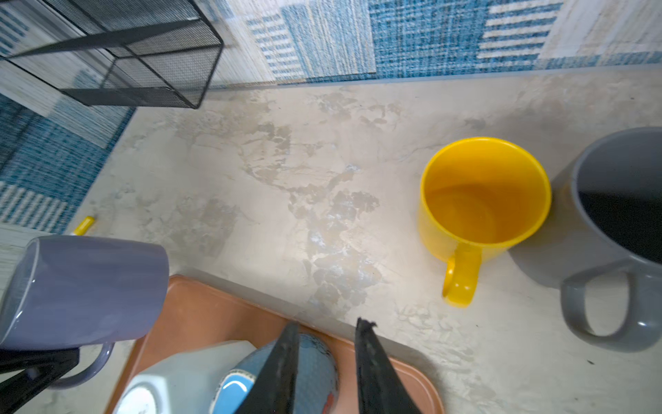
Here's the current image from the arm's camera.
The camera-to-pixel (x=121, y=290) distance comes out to 19.8 cm.
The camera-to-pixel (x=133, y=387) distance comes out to 18.0 cm.
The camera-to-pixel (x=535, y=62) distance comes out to 30.4 cm.
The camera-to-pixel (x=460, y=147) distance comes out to 18.7 cm.
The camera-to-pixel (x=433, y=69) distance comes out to 35.1 cm.
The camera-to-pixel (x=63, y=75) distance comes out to 51.1 cm.
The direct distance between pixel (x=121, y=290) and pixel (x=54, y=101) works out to 58.5 cm.
